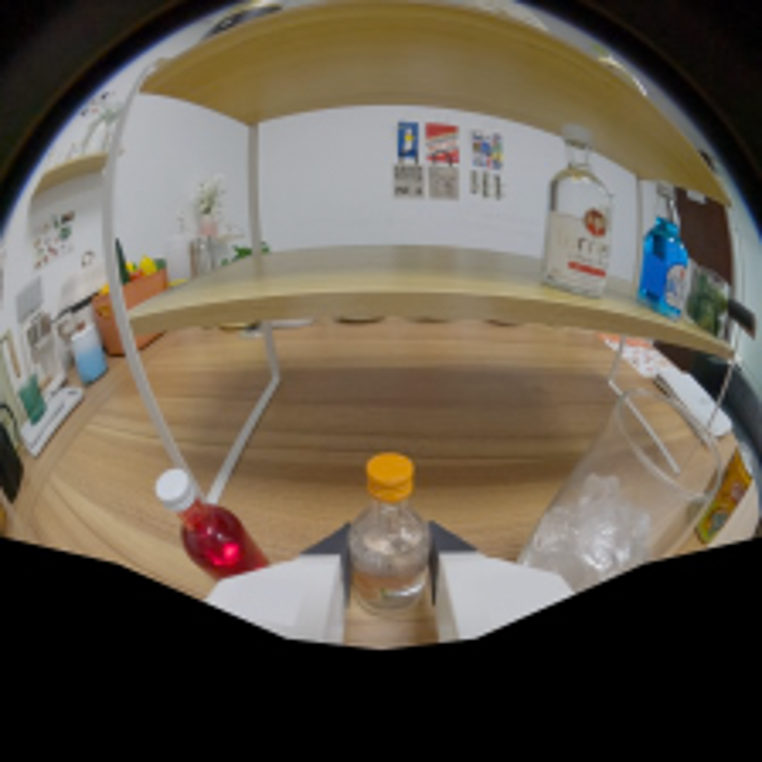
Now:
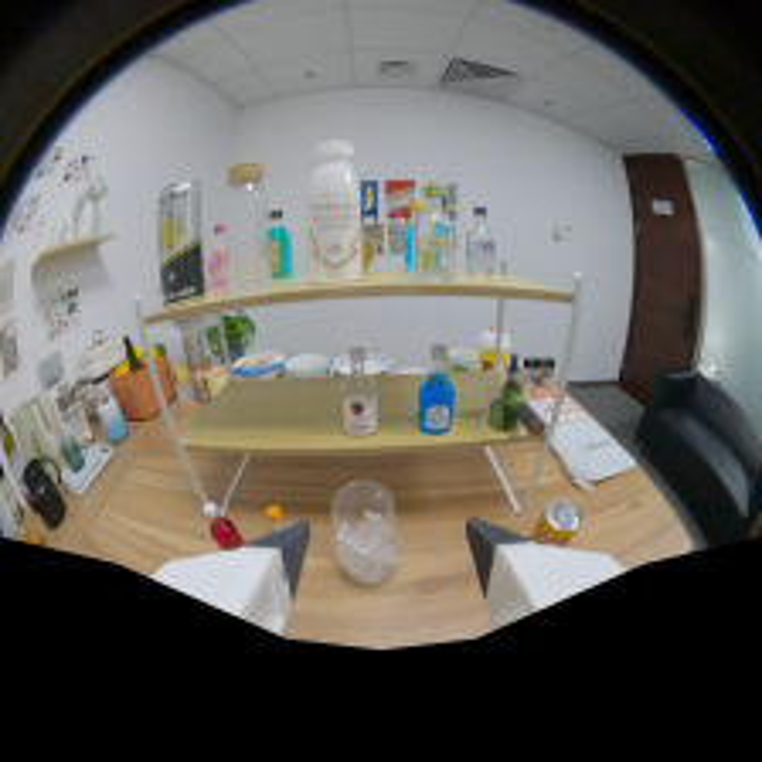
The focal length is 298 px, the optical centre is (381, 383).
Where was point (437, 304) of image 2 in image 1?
hidden
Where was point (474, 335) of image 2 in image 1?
hidden
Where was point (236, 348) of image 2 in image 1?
hidden
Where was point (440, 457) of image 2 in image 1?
[571, 398]
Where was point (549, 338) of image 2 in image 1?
hidden
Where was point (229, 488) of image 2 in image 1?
[235, 444]
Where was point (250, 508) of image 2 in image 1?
[274, 480]
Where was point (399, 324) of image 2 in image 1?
hidden
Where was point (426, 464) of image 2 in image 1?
[560, 406]
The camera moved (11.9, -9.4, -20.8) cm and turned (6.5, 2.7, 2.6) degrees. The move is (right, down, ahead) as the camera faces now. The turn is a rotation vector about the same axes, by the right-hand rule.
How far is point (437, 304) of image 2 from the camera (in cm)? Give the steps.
Same point in image 1: hidden, so can't triangulate
Estimated depth ≈ 207.4 cm
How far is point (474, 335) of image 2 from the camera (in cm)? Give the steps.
Same point in image 1: hidden, so can't triangulate
Estimated depth ≈ 217.9 cm
